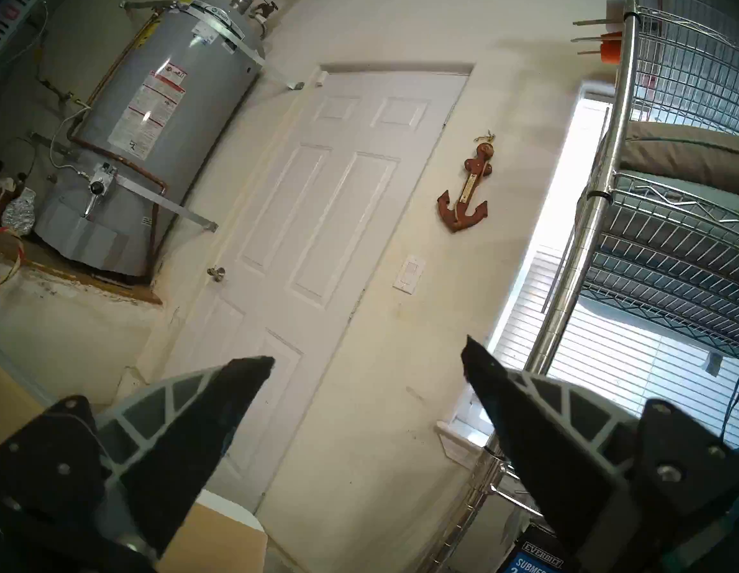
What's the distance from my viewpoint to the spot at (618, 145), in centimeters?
Roughly 33.2 cm.

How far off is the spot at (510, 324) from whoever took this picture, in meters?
Estimated at 0.872 m.

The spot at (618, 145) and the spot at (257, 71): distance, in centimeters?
196.6 cm

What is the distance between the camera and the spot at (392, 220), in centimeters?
109.7 cm.

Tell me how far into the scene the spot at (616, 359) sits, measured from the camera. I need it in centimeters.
It's about 73.8 cm away.

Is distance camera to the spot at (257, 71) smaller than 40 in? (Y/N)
N

